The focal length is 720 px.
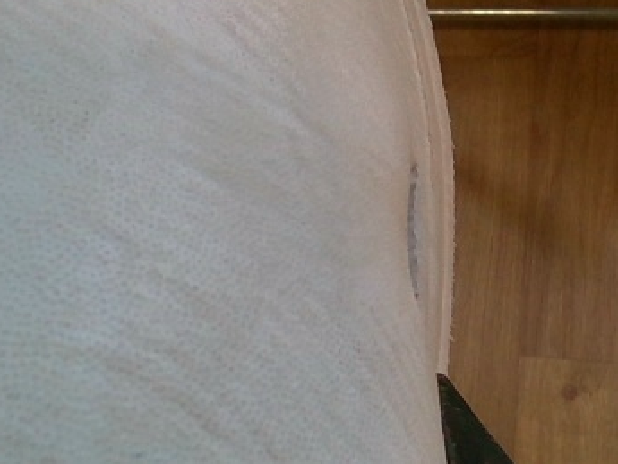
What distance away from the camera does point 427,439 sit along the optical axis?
75 mm

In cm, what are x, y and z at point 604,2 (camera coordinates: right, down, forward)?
(25.4, -19.7, 59.9)

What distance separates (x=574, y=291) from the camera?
51.3 centimetres

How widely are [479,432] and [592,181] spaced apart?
511 mm

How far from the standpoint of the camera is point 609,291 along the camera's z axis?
50.6 centimetres

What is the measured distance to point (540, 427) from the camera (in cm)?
48.0

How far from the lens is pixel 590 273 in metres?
0.515

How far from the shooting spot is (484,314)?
52.1 centimetres

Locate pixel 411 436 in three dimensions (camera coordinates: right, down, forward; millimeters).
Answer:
(11, 22, 76)

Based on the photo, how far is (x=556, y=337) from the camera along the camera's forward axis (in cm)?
50.2

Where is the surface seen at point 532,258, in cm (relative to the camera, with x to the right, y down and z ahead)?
(16.9, 2.0, 52.9)

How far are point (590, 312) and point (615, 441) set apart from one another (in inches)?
3.58

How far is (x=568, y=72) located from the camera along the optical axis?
0.591m

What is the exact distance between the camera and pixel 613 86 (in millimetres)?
575
